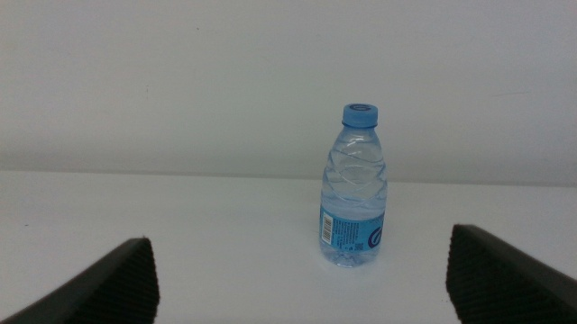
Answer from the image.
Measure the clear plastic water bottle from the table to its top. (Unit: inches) about 6.8 inches
